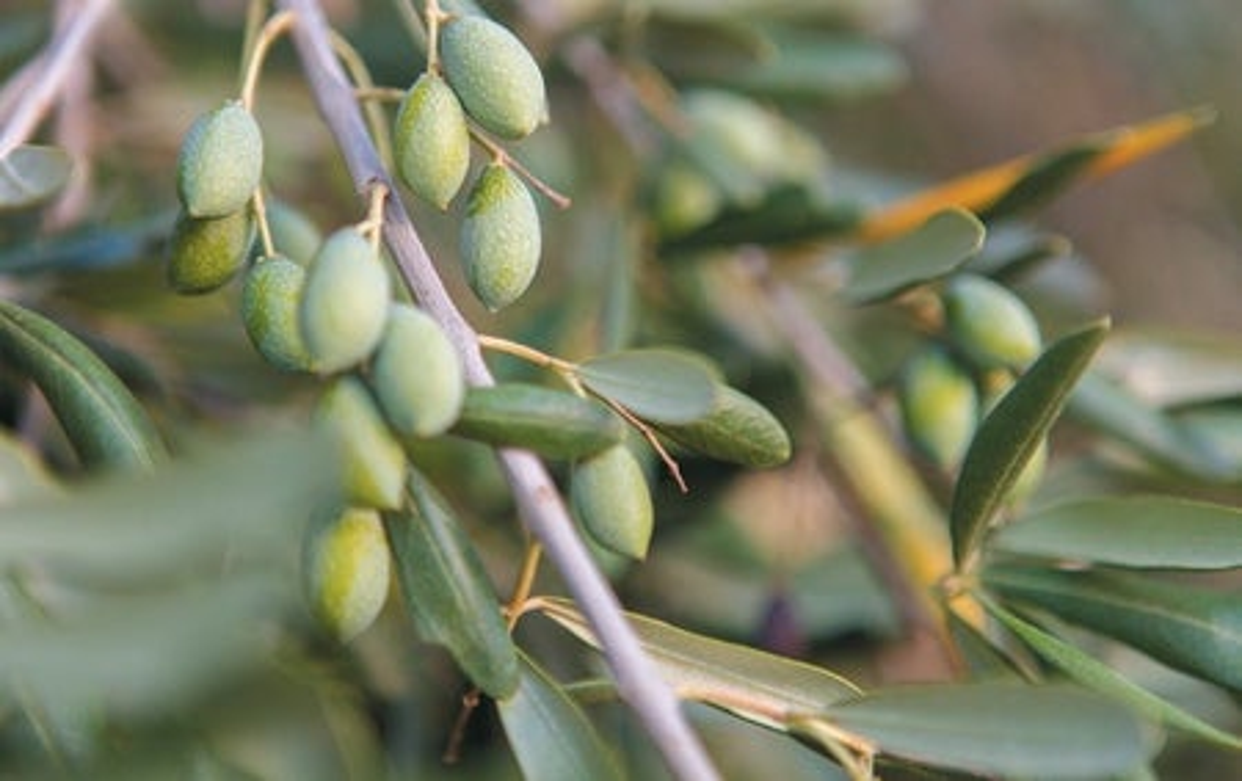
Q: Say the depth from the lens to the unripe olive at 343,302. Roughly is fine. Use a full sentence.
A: The unripe olive at 343,302 appears at a camera distance of 36 centimetres.
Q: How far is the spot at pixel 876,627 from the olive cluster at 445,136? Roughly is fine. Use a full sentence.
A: Taking depth into account, the spot at pixel 876,627 and the olive cluster at 445,136 are 24 centimetres apart.
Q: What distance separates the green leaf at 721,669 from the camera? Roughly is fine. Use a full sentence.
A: From the lens, the green leaf at 721,669 is about 39 centimetres away.
